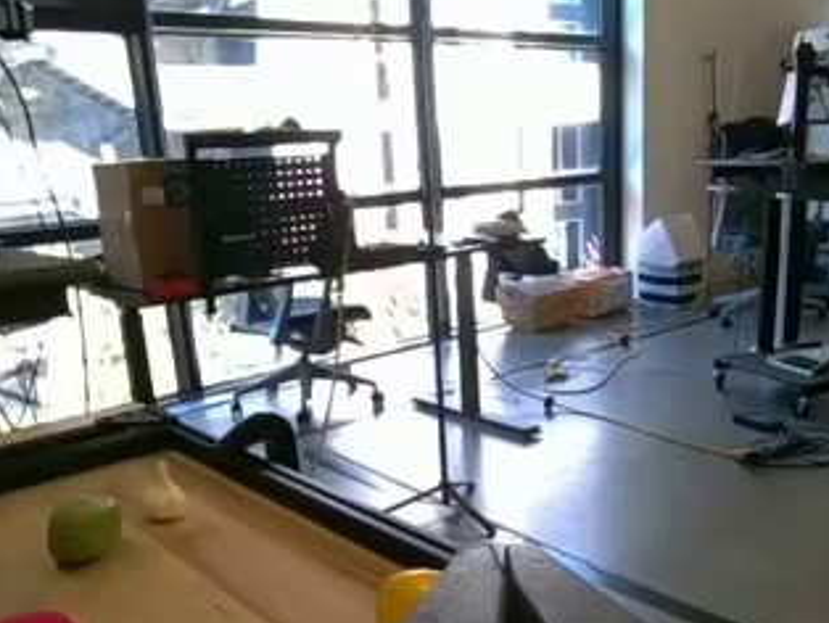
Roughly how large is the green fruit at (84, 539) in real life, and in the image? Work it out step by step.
Physical span ≈ 4.4 cm
Edge pixels: (84, 497), (84, 563)
Span in pixels = 563 − 497 = 66 px
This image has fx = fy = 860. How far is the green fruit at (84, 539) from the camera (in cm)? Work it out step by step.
Depth = focal length × physical span ÷ span in pixels = 860 × 4.4 ÷ 66 = 57.3 cm
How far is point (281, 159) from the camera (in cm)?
248.9
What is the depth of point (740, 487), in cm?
277.7
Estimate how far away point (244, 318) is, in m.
3.676
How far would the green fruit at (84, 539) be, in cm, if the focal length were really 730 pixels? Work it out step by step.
Depth = focal length × physical span ÷ span in pixels = 730 × 4.4 ÷ 66 = 48.7 cm
